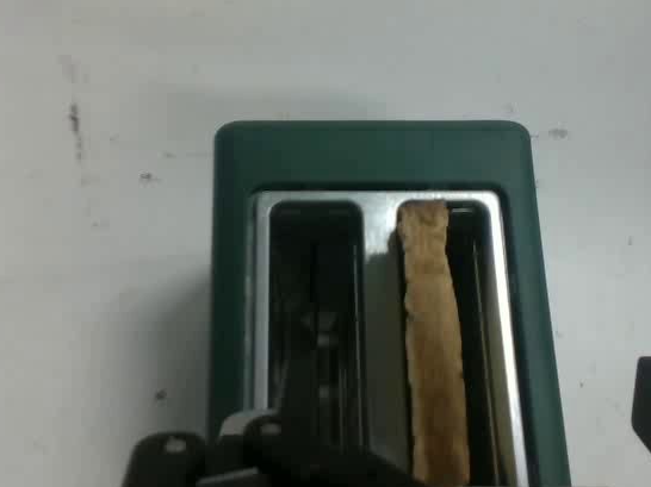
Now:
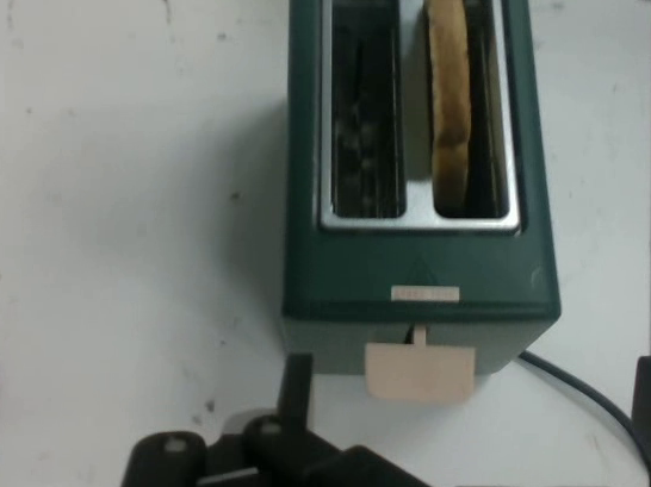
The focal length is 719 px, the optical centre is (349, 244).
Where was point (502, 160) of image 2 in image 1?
[511, 466]
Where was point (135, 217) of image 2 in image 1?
[28, 428]
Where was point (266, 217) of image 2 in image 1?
[199, 423]
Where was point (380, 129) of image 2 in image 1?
[342, 343]
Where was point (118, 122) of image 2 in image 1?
[11, 295]
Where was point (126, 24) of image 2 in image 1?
[26, 161]
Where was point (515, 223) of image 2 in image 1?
out of view
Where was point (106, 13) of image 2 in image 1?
[0, 147]
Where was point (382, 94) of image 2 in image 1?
[343, 298]
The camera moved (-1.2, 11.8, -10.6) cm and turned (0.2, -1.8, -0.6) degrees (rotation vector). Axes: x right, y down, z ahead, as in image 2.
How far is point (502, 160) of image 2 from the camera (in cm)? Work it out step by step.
Match in image 1: (511, 466)
Lens distortion: small
With the camera's turn undone = (511, 466) rotated by (-0.2, 1.8, 0.6) degrees = (533, 472)
Disparity in y = 472 − 160 = 312 px
Pixels from centre = 472 − 244 = 228 px
Depth = (focal length × move down − pixels from centre × move ahead) ÷ disparity = (719 × 11.8 − 228 × (-10.6)) ÷ 312 = (8484.2 − (-2416.8)) ÷ 312 = 10901 ÷ 312 = 34.9 cm
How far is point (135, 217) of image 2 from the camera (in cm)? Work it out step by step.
Match in image 1: (28, 428)
Lens distortion: small
With the camera's turn undone = (28, 428) rotated by (-0.2, 1.8, 0.6) degrees = (53, 425)
Disparity in y = 425 − 217 = 208 px
Pixels from centre = 425 − 244 = 181 px
Depth = (focal length × move down − pixels from centre × move ahead) ÷ disparity = (719 × 11.8 − 181 × (-10.6)) ÷ 208 = (8484.2 − (-1918.6)) ÷ 208 = 10402.8 ÷ 208 = 50.0 cm
